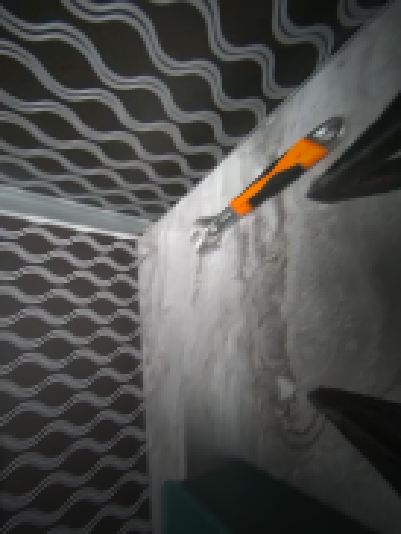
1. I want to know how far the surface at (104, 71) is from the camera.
26.5 cm
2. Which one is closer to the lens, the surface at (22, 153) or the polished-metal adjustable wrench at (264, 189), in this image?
the polished-metal adjustable wrench at (264, 189)
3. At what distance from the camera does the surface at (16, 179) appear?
39.4 cm
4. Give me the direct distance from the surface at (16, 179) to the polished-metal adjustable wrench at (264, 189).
38.7 cm
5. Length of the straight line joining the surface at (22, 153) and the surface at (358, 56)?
39.2 cm
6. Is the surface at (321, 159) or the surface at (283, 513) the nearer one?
the surface at (283, 513)
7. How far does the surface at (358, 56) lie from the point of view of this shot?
20.8 cm
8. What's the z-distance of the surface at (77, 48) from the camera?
24.5 cm
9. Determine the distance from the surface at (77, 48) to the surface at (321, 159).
24.4 cm
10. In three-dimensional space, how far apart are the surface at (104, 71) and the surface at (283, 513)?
44.2 cm
